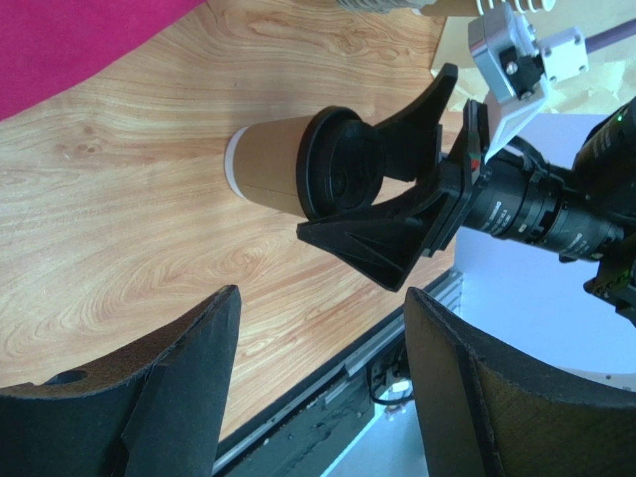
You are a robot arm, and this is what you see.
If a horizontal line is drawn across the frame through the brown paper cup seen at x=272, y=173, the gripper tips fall below it.
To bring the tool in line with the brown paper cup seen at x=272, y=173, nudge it left.
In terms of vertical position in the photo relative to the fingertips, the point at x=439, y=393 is further down.
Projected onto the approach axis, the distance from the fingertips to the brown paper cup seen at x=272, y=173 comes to 6.0 inches.
